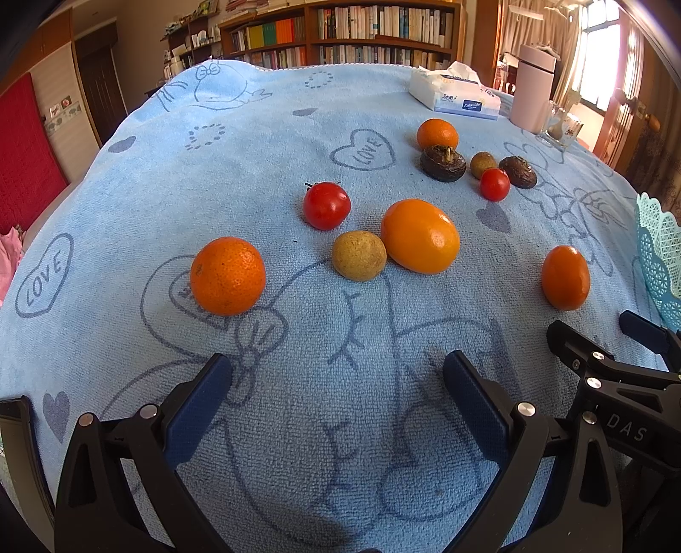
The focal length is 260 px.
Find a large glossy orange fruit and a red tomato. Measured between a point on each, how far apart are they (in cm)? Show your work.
Large glossy orange fruit: pixel (419, 237), depth ≈ 12.2 cm
Red tomato: pixel (324, 202), depth ≈ 14.5 cm
Gap across the image ≈ 5.3 cm
Depth gap = 14.5 − 12.2 = 2.3 cm
Straight-line distance = √(gap across the image² + depth gap²) = √(5.3² + 2.3²) = 5.8 cm
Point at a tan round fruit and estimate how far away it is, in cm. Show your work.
Pixel: (358, 254)
Edges: (331, 255), (386, 255)
Span in pixels = 386 − 331 = 55 px
Actual span ≈ 2.6 cm
Distance from the camera = focal length × actual span ÷ span in pixels = 260 × 2.6 ÷ 55 = 12.3 cm
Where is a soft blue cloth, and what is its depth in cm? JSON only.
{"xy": [339, 442], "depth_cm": 8.9}
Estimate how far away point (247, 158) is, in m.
0.210
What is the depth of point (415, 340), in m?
0.117
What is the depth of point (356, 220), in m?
0.163
